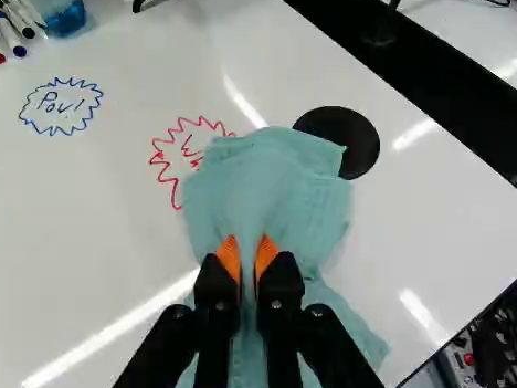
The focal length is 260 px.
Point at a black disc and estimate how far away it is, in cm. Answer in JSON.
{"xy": [350, 135], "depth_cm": 27.0}
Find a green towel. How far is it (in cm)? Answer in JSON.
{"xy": [266, 184], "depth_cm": 21.5}
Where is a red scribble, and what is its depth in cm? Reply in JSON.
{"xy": [170, 179], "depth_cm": 27.3}
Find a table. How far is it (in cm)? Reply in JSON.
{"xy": [2, 301], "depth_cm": 24.2}
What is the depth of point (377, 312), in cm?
20.9
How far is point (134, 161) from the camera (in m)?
0.286
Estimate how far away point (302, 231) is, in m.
0.207
